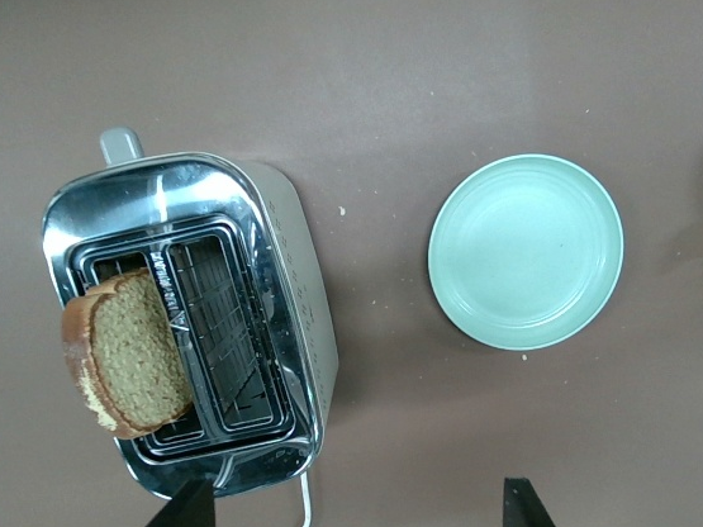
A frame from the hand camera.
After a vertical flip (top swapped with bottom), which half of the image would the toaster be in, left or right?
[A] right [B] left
[B] left
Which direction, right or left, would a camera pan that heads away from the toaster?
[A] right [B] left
[A] right
